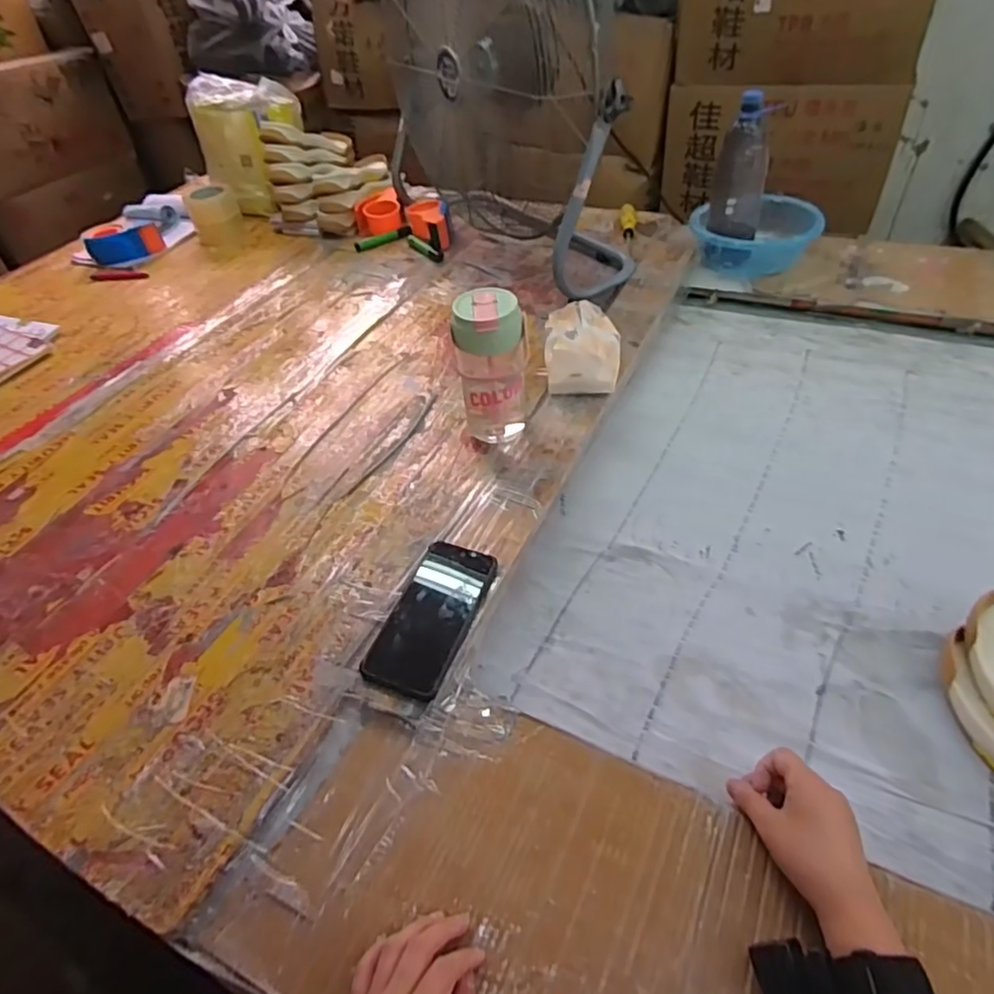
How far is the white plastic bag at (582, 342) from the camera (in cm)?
85.3
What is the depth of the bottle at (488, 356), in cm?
76.6
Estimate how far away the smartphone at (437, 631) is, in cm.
60.8
